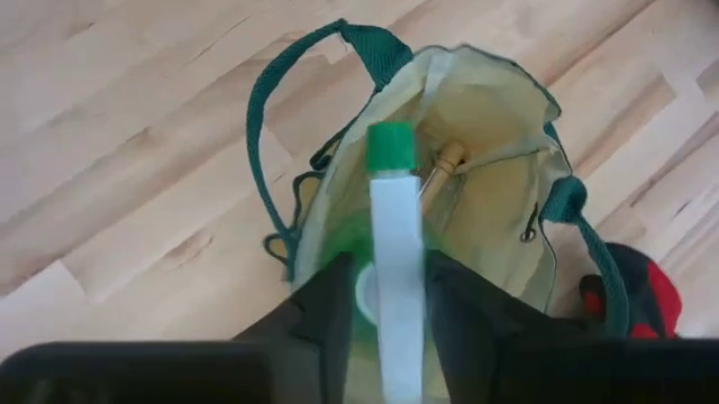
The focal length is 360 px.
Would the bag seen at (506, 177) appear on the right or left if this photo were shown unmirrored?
right
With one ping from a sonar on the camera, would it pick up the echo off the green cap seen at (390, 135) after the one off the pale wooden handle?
no
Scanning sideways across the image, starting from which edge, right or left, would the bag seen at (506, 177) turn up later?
left
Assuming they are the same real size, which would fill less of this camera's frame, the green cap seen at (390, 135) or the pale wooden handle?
the pale wooden handle
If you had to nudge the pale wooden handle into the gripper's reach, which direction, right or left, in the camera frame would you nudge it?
left
